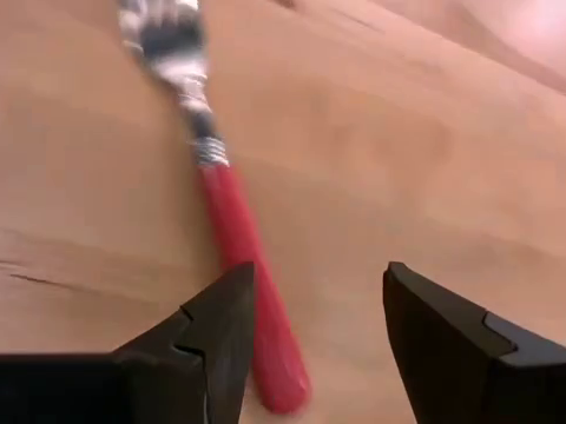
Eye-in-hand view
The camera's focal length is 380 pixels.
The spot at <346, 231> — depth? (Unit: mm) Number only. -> 174
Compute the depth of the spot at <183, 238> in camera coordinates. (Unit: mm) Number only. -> 151
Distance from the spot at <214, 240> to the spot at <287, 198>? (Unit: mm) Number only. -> 36
